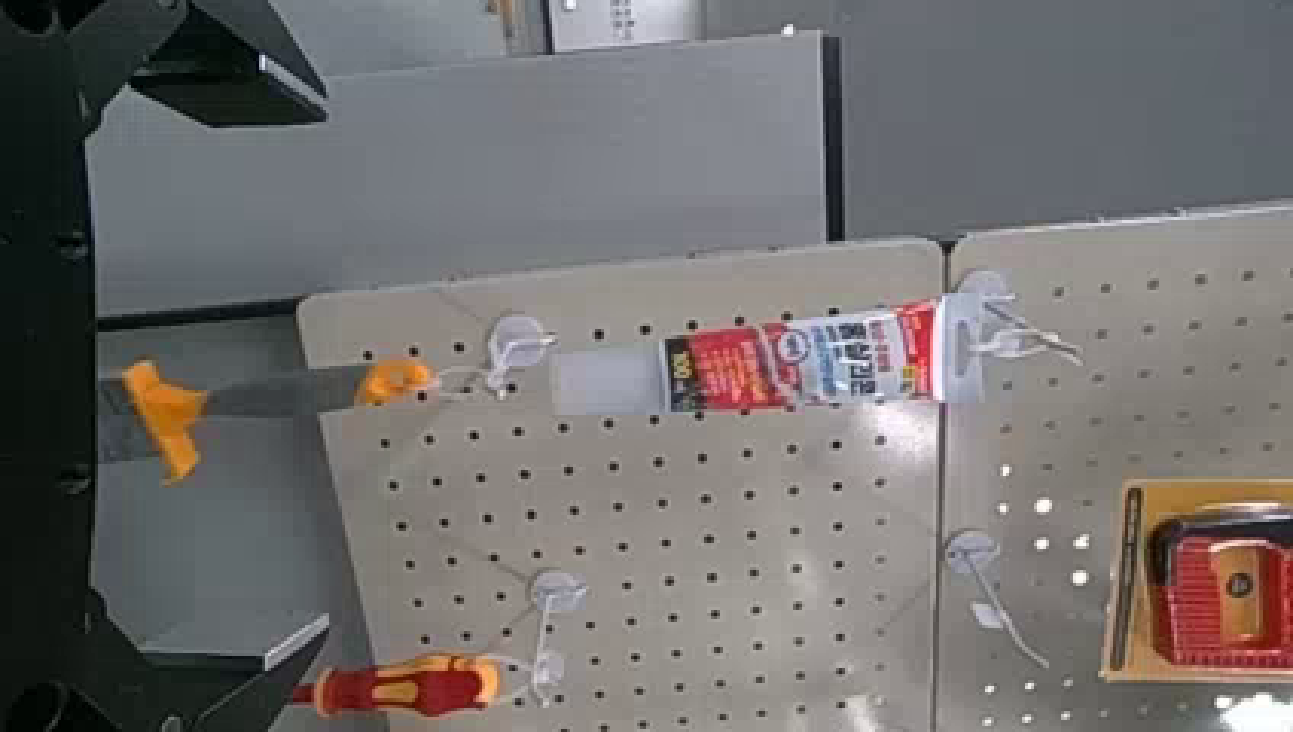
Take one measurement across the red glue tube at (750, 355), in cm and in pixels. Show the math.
Physical size ~ 20.1 cm
Endpoints: (552, 363), (970, 347)
Size in the image = sqrt((970 - 552)**2 + (363 - 347)**2) = 418 px
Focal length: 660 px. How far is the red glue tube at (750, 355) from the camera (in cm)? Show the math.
Distance = focal length * physical size / size in the image = 660 * 20.1 / 418 = 31.7 cm
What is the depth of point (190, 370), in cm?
43.8
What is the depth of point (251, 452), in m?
0.457
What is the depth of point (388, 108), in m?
0.402
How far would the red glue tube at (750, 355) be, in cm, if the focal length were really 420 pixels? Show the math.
Distance = focal length * physical size / size in the image = 420 * 20.1 / 418 = 20.2 cm
